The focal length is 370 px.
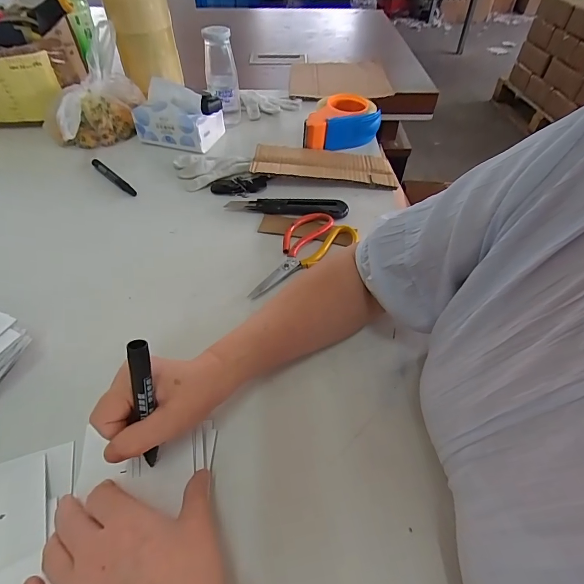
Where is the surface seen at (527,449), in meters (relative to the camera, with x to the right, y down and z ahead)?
(0.144, 0.096, 0.225)

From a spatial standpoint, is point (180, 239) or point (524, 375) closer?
point (524, 375)

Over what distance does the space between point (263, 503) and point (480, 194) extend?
315 millimetres

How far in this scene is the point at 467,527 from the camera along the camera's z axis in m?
0.255

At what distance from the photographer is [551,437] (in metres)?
0.212

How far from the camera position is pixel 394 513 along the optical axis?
316 millimetres

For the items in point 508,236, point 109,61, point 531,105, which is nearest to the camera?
point 508,236

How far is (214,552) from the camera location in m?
0.230

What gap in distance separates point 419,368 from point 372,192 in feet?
1.080

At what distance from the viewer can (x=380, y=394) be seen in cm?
38.1

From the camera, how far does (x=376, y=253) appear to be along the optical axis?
36.4 centimetres

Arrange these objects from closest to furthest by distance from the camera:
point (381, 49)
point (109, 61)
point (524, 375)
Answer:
1. point (524, 375)
2. point (109, 61)
3. point (381, 49)

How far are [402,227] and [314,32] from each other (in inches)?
46.67

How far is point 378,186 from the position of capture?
0.614 metres

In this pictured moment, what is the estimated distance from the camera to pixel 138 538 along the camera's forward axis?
0.220 metres

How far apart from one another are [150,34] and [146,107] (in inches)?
6.02

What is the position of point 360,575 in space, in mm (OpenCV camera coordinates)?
(54, 222, 290)

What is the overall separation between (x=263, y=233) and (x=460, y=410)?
1.189 ft

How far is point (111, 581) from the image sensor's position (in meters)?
0.207

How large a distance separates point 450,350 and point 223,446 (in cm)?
22.6

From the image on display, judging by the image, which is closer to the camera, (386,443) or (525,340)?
(525,340)

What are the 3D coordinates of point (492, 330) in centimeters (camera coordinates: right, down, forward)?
(14.4, 2.8, 26.4)

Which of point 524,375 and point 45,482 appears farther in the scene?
point 45,482
